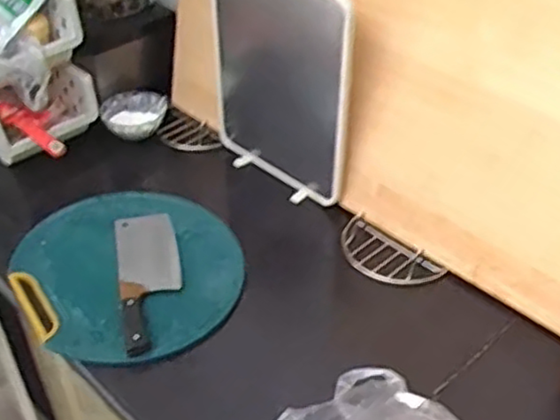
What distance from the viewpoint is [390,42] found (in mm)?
1017

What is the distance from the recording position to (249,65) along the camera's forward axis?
1.28 metres

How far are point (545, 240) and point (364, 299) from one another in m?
0.27

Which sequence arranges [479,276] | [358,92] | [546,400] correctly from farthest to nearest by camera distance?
[358,92], [479,276], [546,400]

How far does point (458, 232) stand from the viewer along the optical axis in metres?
0.99

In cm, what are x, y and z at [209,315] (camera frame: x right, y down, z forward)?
(-9.8, 14.6, 95.3)

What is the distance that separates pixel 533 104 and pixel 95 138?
0.78 metres

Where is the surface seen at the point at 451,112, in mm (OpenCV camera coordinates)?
(229, -129, 944)

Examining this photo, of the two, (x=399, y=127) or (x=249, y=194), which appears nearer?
(x=399, y=127)

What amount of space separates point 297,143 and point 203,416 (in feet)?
2.04

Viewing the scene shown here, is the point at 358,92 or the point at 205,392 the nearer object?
the point at 205,392

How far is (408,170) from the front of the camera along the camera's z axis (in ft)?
3.31

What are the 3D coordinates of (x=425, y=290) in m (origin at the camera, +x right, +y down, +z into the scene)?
(0.214, 0.118, 1.018)

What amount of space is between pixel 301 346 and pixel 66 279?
1.163ft

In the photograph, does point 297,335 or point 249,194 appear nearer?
point 297,335

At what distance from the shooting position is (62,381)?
3.989 ft

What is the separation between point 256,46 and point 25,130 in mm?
437

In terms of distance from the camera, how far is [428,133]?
3.205 feet

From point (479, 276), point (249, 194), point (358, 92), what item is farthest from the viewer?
point (249, 194)

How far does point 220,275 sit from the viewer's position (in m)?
1.01

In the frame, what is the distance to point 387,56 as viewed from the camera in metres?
1.03

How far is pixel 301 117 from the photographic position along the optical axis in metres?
1.35

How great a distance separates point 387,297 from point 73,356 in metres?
0.45
